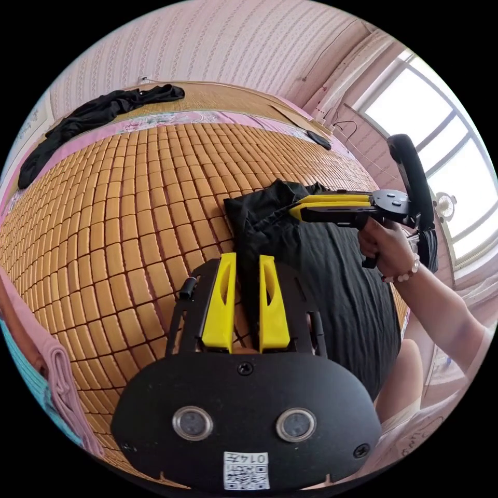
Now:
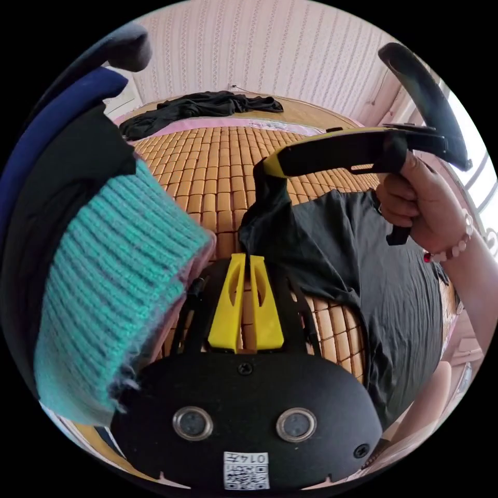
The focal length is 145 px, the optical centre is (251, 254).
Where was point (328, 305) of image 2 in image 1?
hidden
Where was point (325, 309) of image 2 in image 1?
hidden
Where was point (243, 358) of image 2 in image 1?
on the gripper
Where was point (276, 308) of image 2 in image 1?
moved
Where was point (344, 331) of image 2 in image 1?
hidden
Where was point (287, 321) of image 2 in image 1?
on the gripper
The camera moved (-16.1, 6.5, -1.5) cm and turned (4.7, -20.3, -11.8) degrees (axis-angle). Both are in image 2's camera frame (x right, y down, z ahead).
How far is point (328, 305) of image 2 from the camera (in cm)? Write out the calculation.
Same point in image 1: hidden, so can't triangulate
Depth by eye ≈ 18.1 cm
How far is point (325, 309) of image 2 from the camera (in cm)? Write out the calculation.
Same point in image 1: hidden, so can't triangulate
Depth by eye ≈ 17.9 cm
